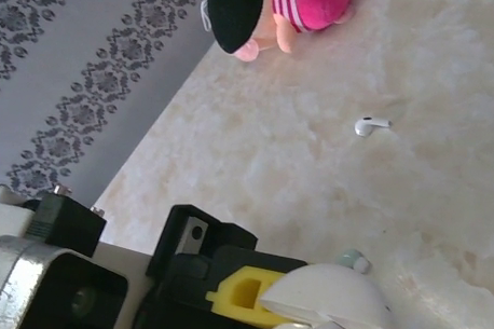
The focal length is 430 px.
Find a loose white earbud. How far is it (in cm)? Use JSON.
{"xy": [371, 126], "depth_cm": 39.5}
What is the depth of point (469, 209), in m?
0.316
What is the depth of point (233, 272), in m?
0.158
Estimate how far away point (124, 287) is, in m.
0.141
